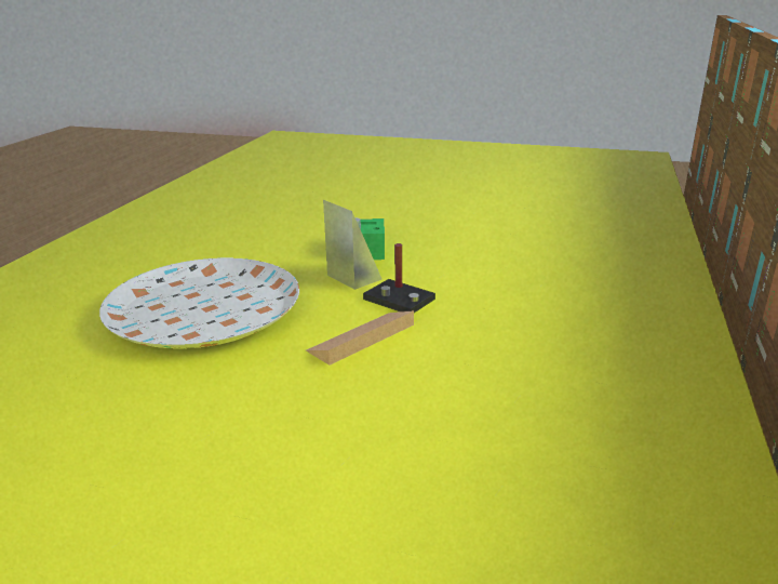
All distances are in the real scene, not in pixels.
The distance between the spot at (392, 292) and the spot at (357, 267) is 7.0 cm.
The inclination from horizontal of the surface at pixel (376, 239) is 89°.
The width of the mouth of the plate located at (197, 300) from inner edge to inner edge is 27.2 cm.
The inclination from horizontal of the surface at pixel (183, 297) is 0°.
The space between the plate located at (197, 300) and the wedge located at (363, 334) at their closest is 6.1 cm.
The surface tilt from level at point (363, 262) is 90°.
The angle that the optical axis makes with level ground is 26°.
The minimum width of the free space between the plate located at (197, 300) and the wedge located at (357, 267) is 6.9 cm.
